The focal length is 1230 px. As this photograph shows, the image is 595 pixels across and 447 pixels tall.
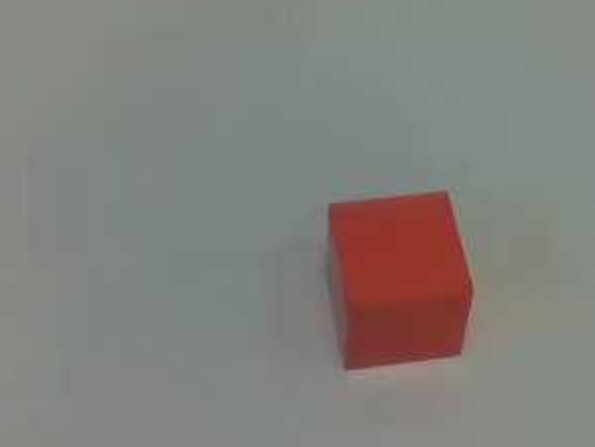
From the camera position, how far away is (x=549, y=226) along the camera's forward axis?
437 millimetres

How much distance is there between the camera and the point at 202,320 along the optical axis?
418 millimetres

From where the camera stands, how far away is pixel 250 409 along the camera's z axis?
39.6 cm

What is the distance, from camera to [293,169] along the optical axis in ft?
1.496

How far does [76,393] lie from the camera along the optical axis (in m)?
0.403

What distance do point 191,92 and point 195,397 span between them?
0.437 feet

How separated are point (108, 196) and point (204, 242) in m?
0.041

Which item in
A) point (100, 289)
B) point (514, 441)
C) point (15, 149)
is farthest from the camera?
point (15, 149)

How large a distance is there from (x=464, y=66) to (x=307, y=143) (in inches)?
2.89

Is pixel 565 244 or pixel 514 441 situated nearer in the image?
pixel 514 441

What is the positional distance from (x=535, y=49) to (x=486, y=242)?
0.099 m

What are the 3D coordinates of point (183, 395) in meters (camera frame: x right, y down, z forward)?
(-0.036, 0.055, 0.401)

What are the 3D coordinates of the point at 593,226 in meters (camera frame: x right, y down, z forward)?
(0.106, 0.001, 0.436)

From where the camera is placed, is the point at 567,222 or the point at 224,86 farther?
the point at 224,86

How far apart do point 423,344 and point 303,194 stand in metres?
0.083

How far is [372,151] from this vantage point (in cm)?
46.0

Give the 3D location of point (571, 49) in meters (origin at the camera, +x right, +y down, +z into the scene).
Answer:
(0.110, -0.070, 0.489)

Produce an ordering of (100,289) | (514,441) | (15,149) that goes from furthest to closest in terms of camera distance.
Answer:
(15,149)
(100,289)
(514,441)

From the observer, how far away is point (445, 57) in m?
0.488

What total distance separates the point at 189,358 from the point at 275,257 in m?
0.049

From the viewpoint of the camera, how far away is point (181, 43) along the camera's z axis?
0.496m

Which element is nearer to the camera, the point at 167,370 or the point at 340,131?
the point at 167,370

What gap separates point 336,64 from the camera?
48.7cm
